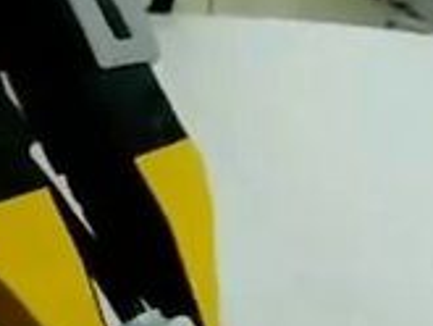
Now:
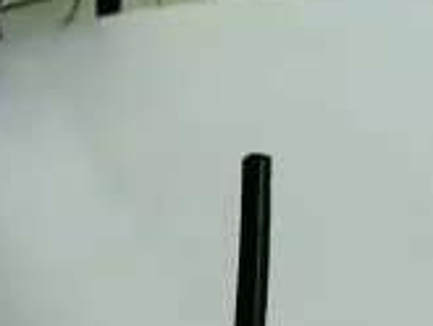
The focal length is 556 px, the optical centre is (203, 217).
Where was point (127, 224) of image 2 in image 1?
[218, 161]
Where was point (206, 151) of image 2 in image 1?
[269, 123]
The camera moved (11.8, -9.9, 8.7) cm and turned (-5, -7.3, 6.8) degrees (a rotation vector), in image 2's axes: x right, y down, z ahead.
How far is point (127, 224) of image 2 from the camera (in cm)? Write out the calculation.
In image 1: (218, 161)
Lens distortion: small
Without the rotation = (218, 161) rotated by (5, 7.3, -6.8) degrees = (280, 105)
Parallax in x = 280 − 127 = 153 px
Pixels from centre = 280 − 203 = 77 px
Depth = (focal length × move right − pixels from centre × move ahead) / parallax = (556 × 11.8 − 77 × 8.7) / 153 = (6560.8 − 669.9) / 153 = 5890.9 / 153 = 38.5 cm
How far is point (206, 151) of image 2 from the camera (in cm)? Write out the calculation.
In image 1: (269, 123)
Lens distortion: small
Without the rotation = (269, 123) rotated by (5, 7.3, -6.8) degrees = (329, 58)
Parallax in x = 329 − 206 = 123 px
Pixels from centre = 329 − 203 = 126 px
Depth = (focal length × move right − pixels from centre × move ahead) / parallax = (556 × 11.8 − 126 × 8.7) / 123 = (6560.8 − 1096.2) / 123 = 5464.6 / 123 = 44.4 cm
